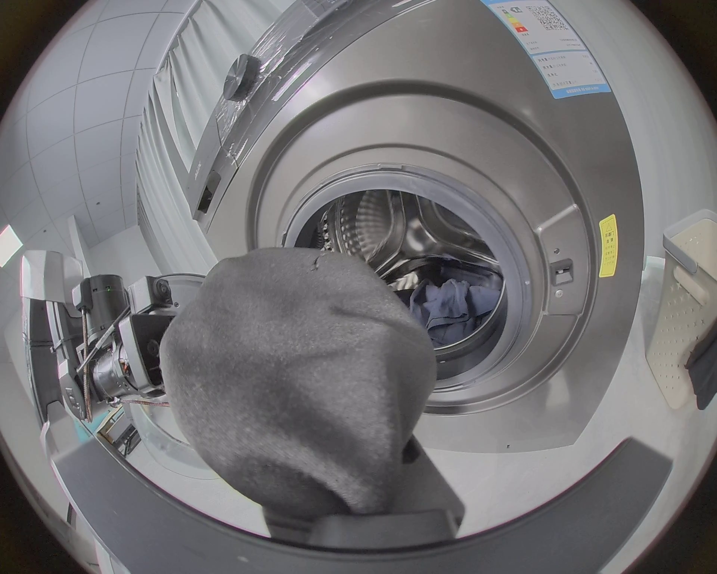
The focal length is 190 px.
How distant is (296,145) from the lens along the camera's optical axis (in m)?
0.170

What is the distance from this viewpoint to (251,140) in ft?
0.569

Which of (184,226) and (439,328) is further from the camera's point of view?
(184,226)

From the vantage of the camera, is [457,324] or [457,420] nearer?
[457,420]

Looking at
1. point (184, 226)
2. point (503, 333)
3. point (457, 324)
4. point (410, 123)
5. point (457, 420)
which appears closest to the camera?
point (410, 123)

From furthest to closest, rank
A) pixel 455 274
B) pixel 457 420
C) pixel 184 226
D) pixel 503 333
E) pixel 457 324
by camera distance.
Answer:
pixel 184 226 → pixel 455 274 → pixel 457 324 → pixel 457 420 → pixel 503 333

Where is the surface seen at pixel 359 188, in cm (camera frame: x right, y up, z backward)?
(0.0, 8.9, -16.6)

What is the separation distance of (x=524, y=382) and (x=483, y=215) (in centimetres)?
22.4

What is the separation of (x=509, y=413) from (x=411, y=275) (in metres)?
0.387

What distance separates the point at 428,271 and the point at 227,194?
1.529ft

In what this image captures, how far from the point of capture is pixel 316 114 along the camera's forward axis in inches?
5.53

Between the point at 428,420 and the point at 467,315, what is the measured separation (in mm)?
230

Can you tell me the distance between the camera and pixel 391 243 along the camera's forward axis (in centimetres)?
48.4

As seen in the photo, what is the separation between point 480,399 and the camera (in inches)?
9.31

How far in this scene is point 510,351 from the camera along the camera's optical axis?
17.8 cm

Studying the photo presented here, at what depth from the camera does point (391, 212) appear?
0.444 meters

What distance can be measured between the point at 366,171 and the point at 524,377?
29.9 centimetres

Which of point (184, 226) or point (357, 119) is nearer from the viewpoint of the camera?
point (357, 119)

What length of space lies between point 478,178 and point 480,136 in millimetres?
32

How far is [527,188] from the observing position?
0.109 m

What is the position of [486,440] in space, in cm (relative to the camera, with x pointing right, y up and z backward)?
(25.8, -31.4, -28.5)

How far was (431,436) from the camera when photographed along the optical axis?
0.356m

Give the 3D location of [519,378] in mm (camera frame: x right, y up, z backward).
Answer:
(206, -119, -191)
